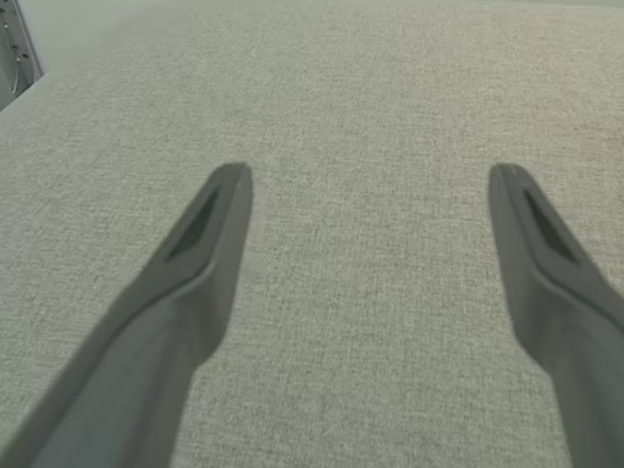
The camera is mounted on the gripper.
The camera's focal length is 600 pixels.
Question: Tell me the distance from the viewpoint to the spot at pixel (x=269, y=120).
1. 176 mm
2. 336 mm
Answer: 2. 336 mm

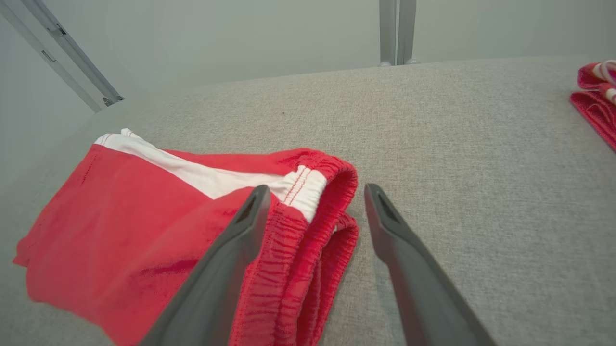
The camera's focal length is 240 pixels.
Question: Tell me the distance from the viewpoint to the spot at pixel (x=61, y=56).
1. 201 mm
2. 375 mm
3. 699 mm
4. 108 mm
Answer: 3. 699 mm

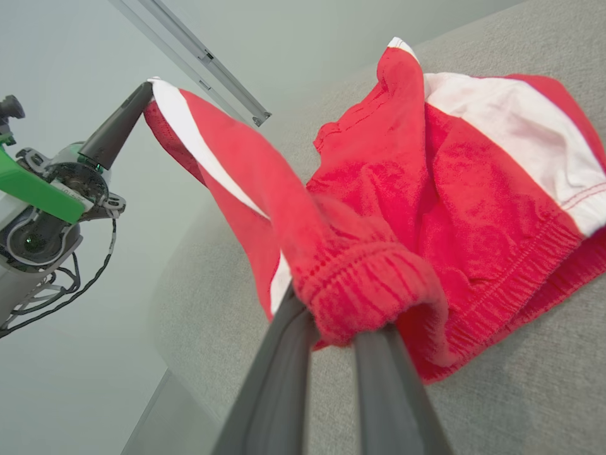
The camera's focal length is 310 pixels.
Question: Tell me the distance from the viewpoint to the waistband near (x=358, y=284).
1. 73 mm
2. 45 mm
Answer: 1. 73 mm

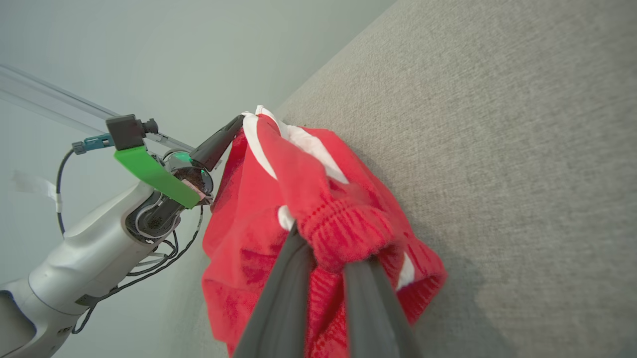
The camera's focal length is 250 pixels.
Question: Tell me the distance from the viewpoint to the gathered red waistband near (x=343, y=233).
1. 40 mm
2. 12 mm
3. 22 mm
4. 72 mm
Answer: 4. 72 mm

